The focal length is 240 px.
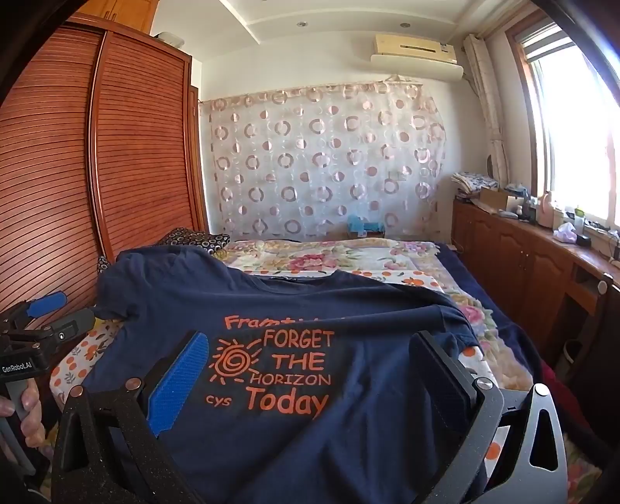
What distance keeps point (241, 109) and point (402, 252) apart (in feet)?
6.436

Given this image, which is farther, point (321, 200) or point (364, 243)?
point (321, 200)

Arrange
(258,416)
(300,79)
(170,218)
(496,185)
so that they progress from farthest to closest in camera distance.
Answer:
(300,79) → (496,185) → (170,218) → (258,416)

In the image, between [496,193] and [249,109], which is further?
[249,109]

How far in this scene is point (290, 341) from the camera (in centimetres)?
32.0

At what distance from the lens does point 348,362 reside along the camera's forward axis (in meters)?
0.276

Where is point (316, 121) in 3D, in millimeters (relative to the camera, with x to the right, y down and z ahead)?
(71, -1286, 1874)

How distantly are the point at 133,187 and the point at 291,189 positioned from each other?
1491mm

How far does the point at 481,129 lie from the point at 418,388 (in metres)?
2.553

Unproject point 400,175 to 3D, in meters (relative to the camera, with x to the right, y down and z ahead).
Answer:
(0.821, -0.801, 1.929)

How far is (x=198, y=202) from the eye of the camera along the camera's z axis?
138.4 centimetres

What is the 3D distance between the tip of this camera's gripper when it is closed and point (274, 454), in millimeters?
147

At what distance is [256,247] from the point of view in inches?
60.02

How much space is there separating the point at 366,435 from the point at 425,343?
6.41 inches

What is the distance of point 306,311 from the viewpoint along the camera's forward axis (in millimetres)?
391

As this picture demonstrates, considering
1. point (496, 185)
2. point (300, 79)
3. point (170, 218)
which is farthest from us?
point (300, 79)

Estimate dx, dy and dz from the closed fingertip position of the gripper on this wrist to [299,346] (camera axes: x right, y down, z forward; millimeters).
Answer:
(-13, 75, 184)

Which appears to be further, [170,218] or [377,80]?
[377,80]

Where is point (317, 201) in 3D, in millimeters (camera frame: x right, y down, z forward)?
(87, -587, 2149)

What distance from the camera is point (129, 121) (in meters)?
0.725

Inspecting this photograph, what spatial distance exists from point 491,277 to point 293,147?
1.955m

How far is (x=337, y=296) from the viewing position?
1.386 feet

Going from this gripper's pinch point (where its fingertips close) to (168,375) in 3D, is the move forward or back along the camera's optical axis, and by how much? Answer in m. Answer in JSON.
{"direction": "back", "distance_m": 0.061}

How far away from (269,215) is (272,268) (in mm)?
1176

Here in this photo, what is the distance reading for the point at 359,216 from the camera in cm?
214.5

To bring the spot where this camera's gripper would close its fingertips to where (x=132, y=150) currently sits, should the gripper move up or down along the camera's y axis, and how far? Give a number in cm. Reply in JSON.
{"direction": "up", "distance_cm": 57.2}

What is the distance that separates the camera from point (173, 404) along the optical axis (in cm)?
6.6
